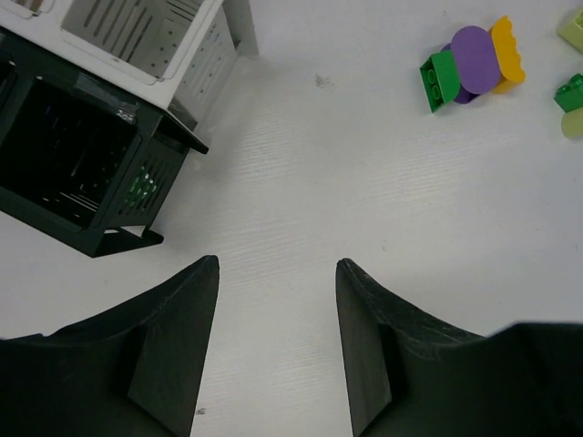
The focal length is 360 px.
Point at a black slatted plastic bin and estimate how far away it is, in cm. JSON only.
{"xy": [92, 157], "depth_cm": 33.1}
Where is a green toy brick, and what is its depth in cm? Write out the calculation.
Pixel: (440, 76)
Edge pixels: (434, 54), (447, 102)
Apparent span = √((447 − 434)² + (102 − 54)²) = 50 px
Physical span ≈ 4.5 cm
Distance = focal length × physical span ÷ apparent span = 360 × 4.5 ÷ 50 = 32.4 cm
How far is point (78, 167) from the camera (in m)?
0.323
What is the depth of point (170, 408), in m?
0.093
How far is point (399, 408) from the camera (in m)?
0.068
